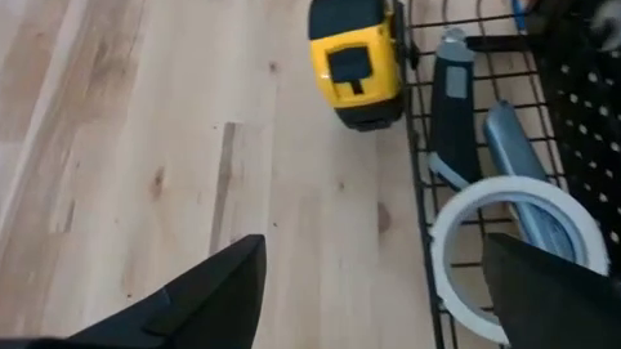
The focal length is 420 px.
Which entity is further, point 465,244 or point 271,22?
point 271,22

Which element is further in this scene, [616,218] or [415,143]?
[415,143]

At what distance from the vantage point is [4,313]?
32.5 centimetres

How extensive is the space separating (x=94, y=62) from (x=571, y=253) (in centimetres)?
43.1

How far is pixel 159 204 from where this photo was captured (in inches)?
13.73

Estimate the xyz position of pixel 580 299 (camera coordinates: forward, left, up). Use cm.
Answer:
(6.8, -4.6, -2.1)

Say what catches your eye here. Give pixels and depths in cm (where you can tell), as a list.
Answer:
- white tape roll (442,250): 25.5 cm
- black-handled knife (449,98): 29.9 cm
- grey bar (517,150): 28.2 cm
- black wire basket (442,330)

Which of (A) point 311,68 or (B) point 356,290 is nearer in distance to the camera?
(B) point 356,290

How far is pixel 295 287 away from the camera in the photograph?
0.314 metres

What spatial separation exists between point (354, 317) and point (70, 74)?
34.3 cm

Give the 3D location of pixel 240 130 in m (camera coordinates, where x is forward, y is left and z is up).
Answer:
(0.369, 0.061, 0.038)

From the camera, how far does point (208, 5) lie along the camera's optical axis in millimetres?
427

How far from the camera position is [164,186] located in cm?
35.4

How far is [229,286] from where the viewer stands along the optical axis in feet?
0.259

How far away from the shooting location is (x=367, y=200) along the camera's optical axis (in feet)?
1.100

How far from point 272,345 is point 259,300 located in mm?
220

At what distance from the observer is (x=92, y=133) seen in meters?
0.380

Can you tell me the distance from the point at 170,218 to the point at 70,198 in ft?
0.293
